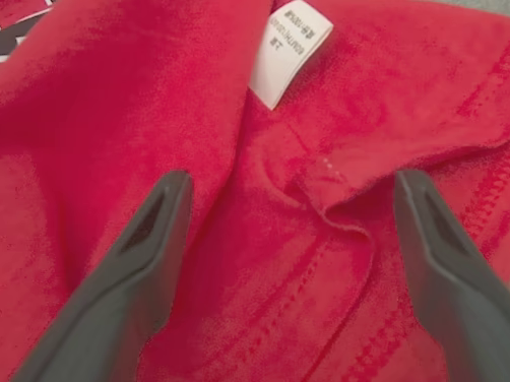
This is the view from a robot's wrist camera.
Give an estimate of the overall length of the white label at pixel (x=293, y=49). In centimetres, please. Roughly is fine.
~3 centimetres

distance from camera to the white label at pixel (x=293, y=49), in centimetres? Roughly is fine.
~14 centimetres

